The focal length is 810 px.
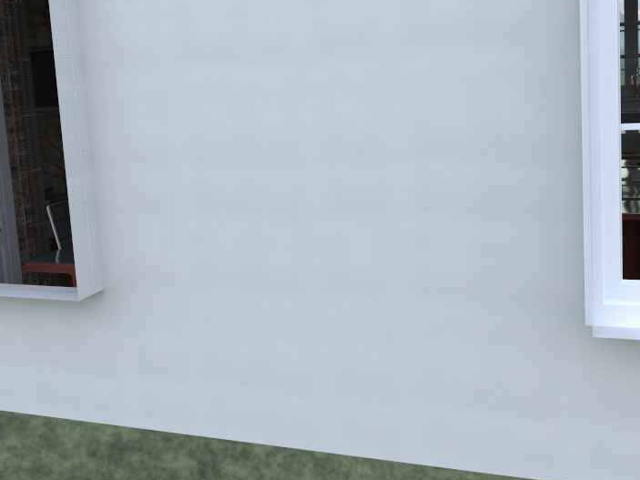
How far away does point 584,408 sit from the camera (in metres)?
3.24

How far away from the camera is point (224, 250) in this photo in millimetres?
3640

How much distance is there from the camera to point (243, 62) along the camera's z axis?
11.2 feet

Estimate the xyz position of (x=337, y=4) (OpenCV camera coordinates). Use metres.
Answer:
(0.07, -0.96, 3.22)

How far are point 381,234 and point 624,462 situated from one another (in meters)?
1.27

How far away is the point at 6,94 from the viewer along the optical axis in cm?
547

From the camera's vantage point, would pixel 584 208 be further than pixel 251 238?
No

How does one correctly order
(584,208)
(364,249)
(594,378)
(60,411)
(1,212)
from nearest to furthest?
(584,208), (594,378), (364,249), (60,411), (1,212)

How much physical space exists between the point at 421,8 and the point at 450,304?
1191 millimetres

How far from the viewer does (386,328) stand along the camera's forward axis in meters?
3.45

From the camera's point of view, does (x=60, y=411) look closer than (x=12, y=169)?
Yes

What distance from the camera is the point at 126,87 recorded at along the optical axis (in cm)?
364

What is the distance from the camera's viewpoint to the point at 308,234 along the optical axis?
3482 millimetres

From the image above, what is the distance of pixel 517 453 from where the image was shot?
3.37 m

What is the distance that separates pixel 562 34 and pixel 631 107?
5.73 meters

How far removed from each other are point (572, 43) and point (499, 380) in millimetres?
1352

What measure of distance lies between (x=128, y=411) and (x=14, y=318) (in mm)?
785

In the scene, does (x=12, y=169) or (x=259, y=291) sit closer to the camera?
(x=259, y=291)

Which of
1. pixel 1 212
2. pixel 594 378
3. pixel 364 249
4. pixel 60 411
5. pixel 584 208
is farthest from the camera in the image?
pixel 1 212

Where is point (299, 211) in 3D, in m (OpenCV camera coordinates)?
(-0.09, -0.12, 3.47)

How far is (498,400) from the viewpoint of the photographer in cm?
335

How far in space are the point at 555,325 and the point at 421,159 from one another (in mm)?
824

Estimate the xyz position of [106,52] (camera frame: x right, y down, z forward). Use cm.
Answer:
(-99, -86, 363)
